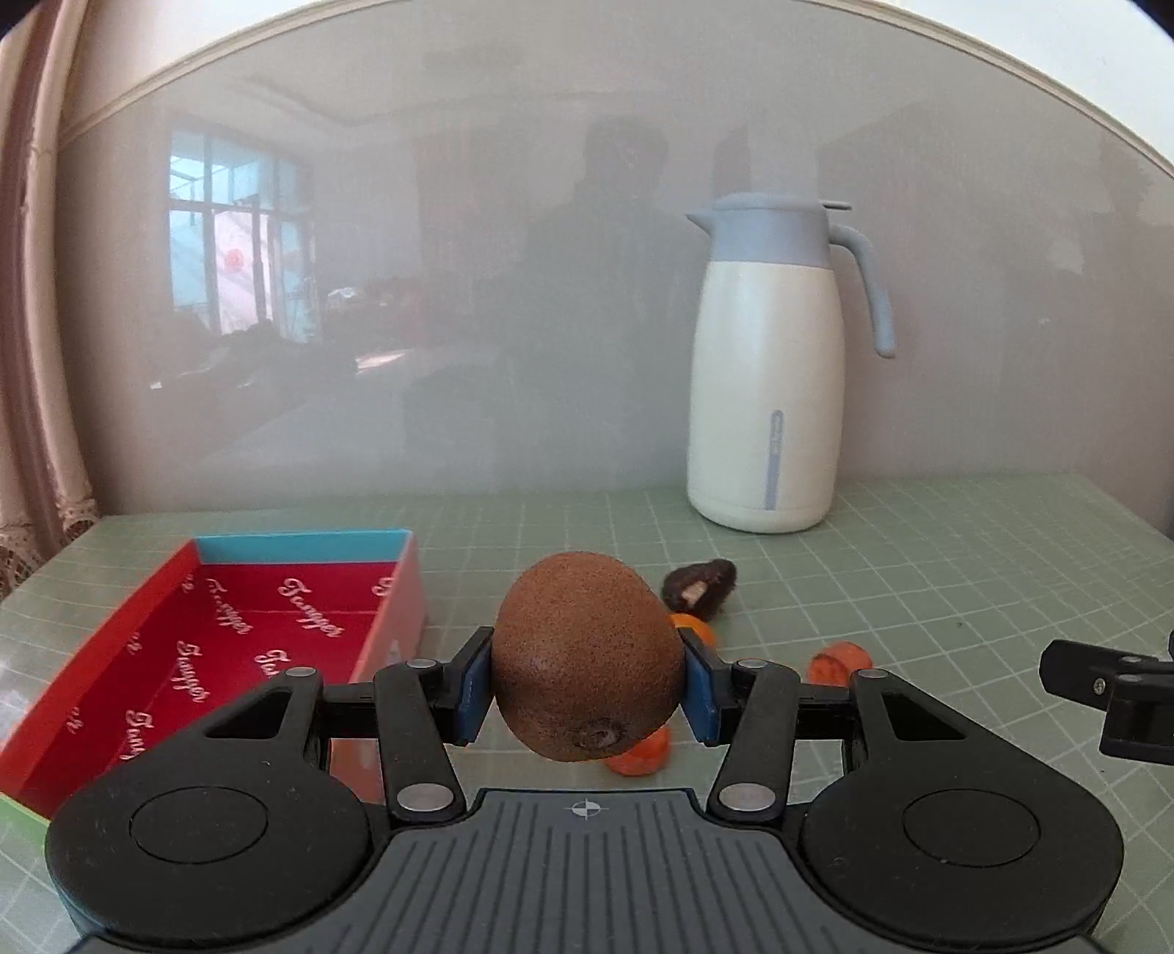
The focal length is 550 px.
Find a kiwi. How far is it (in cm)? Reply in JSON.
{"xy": [588, 657], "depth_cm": 10.9}
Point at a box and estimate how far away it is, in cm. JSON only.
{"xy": [242, 607], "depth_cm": 30.8}
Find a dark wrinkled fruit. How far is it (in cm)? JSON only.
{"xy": [698, 588], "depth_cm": 29.4}
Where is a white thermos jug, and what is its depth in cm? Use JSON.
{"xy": [768, 346], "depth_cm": 35.4}
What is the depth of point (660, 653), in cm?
11.4
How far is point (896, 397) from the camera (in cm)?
48.3
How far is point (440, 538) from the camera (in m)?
0.410
